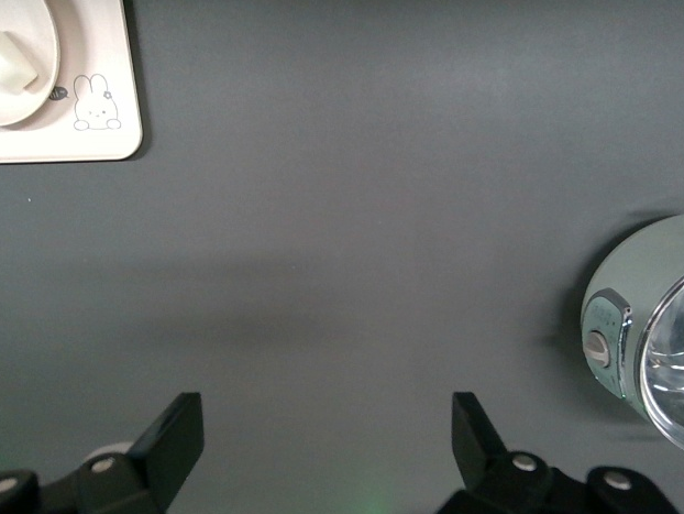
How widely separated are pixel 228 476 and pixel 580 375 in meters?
0.53

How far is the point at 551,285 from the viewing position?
20.98 inches

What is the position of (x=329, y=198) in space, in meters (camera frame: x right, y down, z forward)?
(-0.015, -0.072, 0.524)

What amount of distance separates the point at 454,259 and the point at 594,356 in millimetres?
189

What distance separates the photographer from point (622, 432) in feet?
1.90

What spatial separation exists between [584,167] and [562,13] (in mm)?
170

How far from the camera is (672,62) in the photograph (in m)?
0.46

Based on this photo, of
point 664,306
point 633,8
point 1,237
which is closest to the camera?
point 664,306

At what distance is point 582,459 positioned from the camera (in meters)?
0.60

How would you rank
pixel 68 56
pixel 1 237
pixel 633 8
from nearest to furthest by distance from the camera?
1. pixel 633 8
2. pixel 68 56
3. pixel 1 237

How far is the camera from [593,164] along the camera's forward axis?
491 millimetres

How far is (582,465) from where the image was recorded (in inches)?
23.56

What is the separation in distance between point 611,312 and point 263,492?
1.793 ft

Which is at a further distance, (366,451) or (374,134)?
(366,451)

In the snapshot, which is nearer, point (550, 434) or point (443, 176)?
point (443, 176)

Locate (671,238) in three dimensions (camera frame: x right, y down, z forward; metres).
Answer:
(0.347, -0.020, 0.440)

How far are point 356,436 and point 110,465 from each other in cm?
54.8

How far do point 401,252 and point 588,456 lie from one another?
403mm

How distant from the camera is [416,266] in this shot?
21.21 inches

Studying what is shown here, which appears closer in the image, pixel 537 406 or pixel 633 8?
pixel 633 8

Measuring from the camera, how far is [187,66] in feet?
1.62

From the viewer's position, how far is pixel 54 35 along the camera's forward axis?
1.597ft

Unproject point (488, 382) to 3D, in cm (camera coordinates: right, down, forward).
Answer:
(20.0, 17.0, 57.4)
